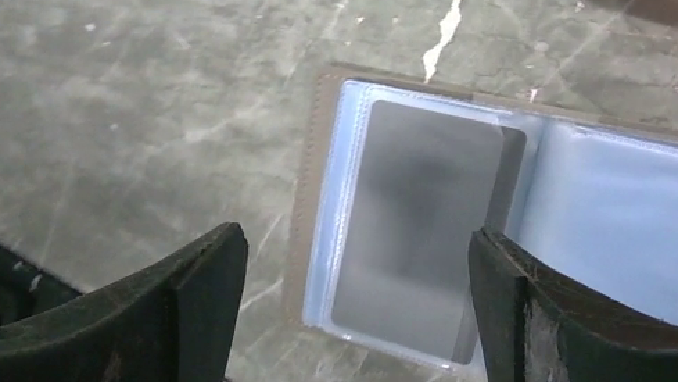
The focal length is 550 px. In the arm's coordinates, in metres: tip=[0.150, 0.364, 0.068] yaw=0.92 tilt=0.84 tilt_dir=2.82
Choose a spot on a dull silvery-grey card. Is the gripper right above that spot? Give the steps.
Dull silvery-grey card: pixel (416, 232)
Going straight down, the gripper lands at: (419, 204)
Gap right in the image ≈ -0.001 m
Gap up in the image ≈ -0.011 m
Image right, in the arm's axes = (cos(yaw), sin(yaw)) = (cos(0.92), sin(0.92)) = (0.606, 0.796)
Image up, in the arm's axes = (-sin(yaw), cos(yaw)) = (-0.796, 0.606)
Move = gap right · image right + gap up · image up = -0.001 · (0.606, 0.796) + (-0.011) · (-0.796, 0.606) = (0.008, -0.007) m
New position = tip + move = (0.150, 0.364) + (0.008, -0.007) = (0.158, 0.357) m
Distance to move = √(0.008² + (-0.007)²) = 0.011 m
Lined up (within 0.02 m)? 0.011 < 0.02, so yes
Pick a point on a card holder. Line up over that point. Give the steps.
Card holder: pixel (645, 225)
Going straight down, the gripper lands at: (419, 204)
Gap right in the image ≈ 0.077 m
Gap up in the image ≈ -0.003 m
Image right, in the arm's axes = (cos(yaw), sin(yaw)) = (cos(0.92), sin(0.92)) = (0.606, 0.796)
Image up, in the arm's axes = (-sin(yaw), cos(yaw)) = (-0.796, 0.606)
Move = gap right · image right + gap up · image up = 0.077 · (0.606, 0.796) + (-0.003) · (-0.796, 0.606) = (0.049, 0.059) m
New position = tip + move = (0.150, 0.364) + (0.049, 0.059) = (0.199, 0.423) m
Distance to move = √(0.049² + 0.059²) = 0.077 m
Already lined up (within 0.02 m)? 0.077 ≥ 0.02, so no
